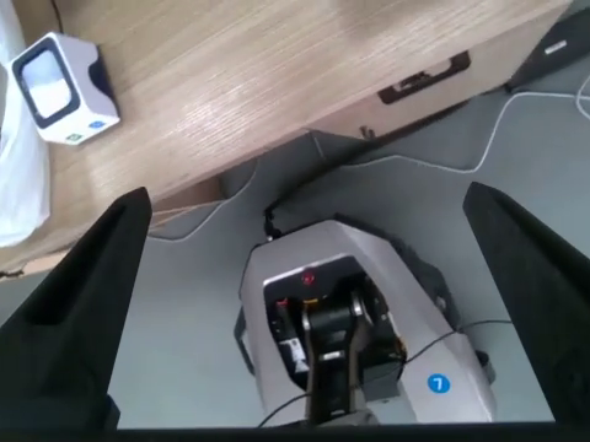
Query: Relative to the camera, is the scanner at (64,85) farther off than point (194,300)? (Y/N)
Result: N.
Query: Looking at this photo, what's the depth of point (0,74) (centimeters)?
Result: ~55.9 centimeters.
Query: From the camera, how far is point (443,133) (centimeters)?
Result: ~104.0 centimeters.
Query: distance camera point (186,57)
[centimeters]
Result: ~45.7 centimeters.
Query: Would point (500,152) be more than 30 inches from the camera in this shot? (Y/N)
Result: Y.
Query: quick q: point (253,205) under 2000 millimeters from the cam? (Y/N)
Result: Y.
